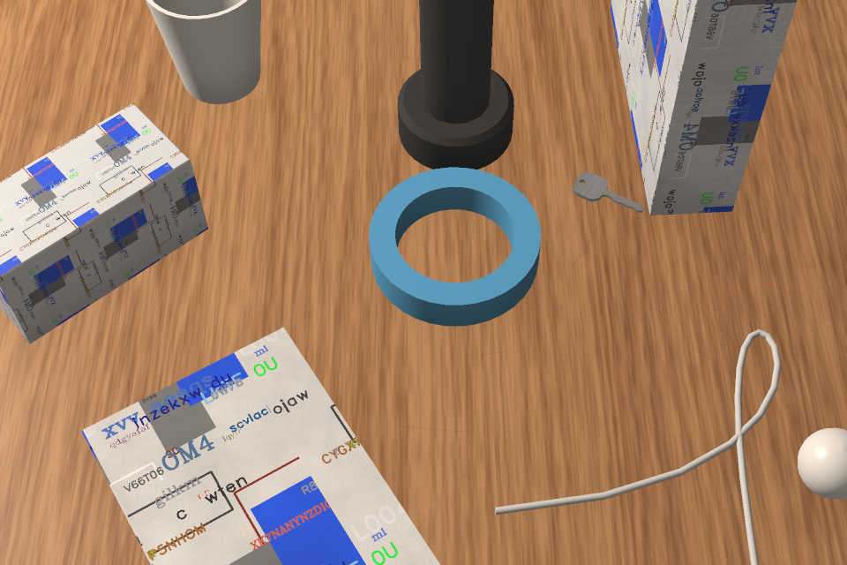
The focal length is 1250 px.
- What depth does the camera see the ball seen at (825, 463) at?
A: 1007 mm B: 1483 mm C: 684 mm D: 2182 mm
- C
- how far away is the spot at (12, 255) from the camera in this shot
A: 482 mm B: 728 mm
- B
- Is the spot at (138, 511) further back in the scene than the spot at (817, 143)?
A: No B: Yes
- A
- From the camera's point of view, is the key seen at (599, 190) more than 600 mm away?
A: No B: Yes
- B
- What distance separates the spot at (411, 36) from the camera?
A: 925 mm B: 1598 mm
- A
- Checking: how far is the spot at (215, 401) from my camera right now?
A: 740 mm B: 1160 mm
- A
